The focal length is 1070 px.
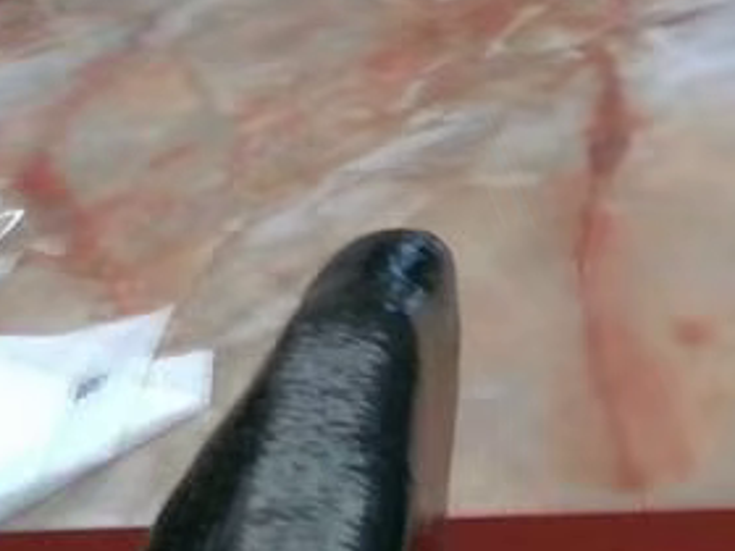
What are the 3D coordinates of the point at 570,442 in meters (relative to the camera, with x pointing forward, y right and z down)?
(0.251, 0.048, 0.040)

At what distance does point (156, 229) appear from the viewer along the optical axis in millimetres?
450

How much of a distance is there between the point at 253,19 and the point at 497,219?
43.8cm

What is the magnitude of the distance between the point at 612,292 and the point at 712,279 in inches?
1.12

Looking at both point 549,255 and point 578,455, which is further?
point 549,255

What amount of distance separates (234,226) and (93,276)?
57mm

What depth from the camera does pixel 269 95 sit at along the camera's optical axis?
0.579 meters

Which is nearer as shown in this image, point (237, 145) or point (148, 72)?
point (237, 145)

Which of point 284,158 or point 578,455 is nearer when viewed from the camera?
point 578,455

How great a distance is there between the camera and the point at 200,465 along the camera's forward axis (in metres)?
0.067

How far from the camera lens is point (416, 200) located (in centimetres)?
40.1

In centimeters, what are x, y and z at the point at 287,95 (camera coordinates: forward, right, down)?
(57.0, -4.1, -9.3)

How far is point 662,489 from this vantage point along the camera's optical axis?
0.227 metres

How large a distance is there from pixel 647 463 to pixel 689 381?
1.23 inches

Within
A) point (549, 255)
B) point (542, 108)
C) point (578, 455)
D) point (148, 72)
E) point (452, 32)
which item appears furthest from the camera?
point (148, 72)

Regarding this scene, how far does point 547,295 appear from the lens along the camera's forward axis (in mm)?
314

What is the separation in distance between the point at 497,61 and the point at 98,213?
0.199m

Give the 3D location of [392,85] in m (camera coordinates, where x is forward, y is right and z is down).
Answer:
(0.533, 0.012, -0.093)

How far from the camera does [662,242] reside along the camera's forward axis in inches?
12.63

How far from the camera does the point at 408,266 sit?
8.9 centimetres

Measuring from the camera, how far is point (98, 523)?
279mm

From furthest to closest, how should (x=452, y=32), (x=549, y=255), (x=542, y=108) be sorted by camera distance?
(x=452, y=32), (x=542, y=108), (x=549, y=255)

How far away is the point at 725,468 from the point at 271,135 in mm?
331
